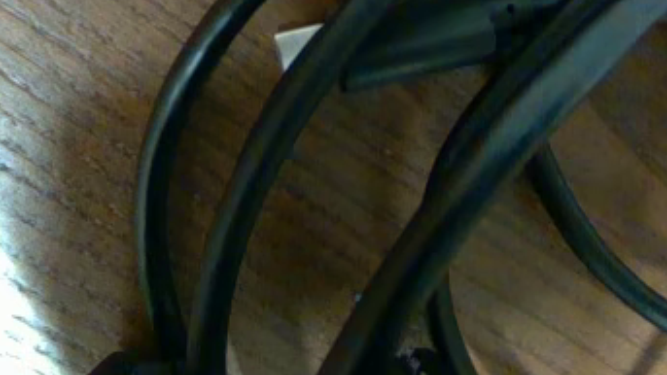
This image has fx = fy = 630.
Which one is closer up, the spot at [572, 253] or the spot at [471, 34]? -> The spot at [471, 34]
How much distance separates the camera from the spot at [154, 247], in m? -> ~0.087 meters
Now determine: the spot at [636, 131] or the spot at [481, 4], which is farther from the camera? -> The spot at [636, 131]
